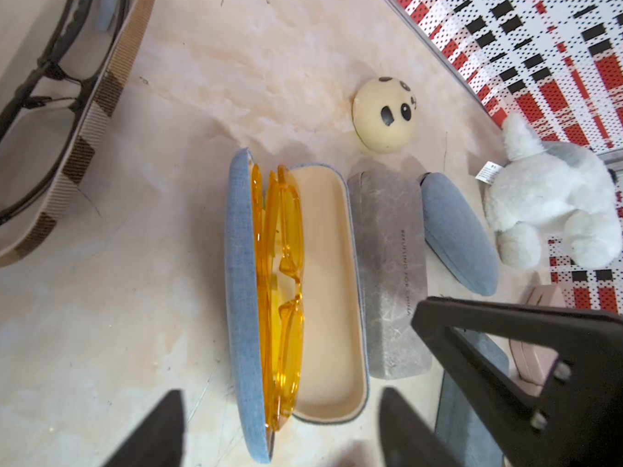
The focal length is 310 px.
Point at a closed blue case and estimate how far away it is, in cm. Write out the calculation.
Position in the image: (460, 233)
Edge pixels: (433, 251), (479, 221)
Apparent size = √((479 - 433)² + (251 - 221)²) = 55 px
Actual size ≈ 5.9 cm
Depth = focal length · actual size / apparent size = 310 · 5.9 / 55 = 33.3 cm
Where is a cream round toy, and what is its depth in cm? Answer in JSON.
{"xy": [383, 115], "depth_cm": 27.9}
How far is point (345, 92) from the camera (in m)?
0.303
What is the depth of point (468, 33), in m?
0.466
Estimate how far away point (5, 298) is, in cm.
14.1
